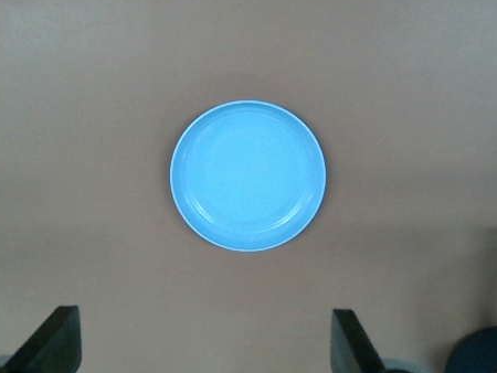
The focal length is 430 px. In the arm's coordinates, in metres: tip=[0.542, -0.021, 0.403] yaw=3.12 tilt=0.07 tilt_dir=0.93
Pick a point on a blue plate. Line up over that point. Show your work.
Blue plate: pixel (249, 167)
Spot straight below the gripper: (239, 156)
Gap right in the image: about 0.012 m
Gap up in the image: about -0.015 m
Image right, in the arm's axes = (cos(yaw), sin(yaw)) = (cos(3.12), sin(3.12)) = (-1.000, 0.022)
Image up, in the arm's axes = (-sin(yaw), cos(yaw)) = (-0.022, -1.000)
Move = gap right * image right + gap up * image up = 0.012 * (-1.000, 0.022) + (-0.015) * (-0.022, -1.000) = (-0.012, 0.015) m
Target = tip + move = (0.542, -0.021) + (-0.012, 0.015) = (0.530, -0.006) m
Length of the move = sqrt((-0.012)^2 + 0.015^2) = 0.019 m
Lined up to begin with (within 0.02 m)? 0.019 < 0.02, so yes
